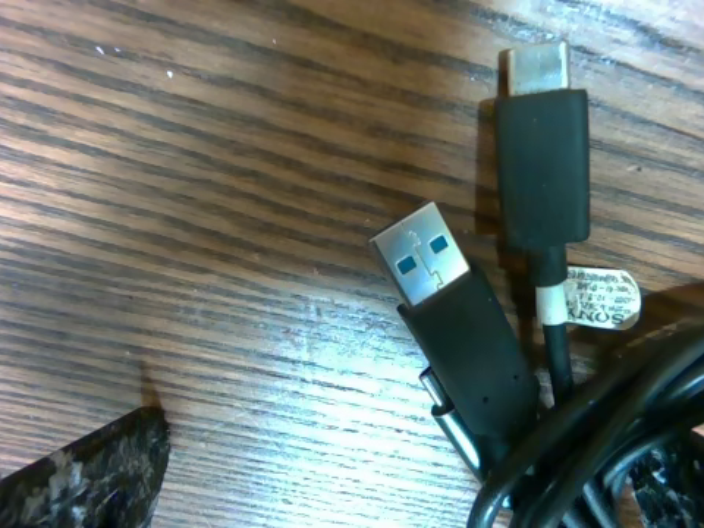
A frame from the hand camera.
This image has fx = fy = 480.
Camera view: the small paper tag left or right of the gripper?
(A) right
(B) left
(A)
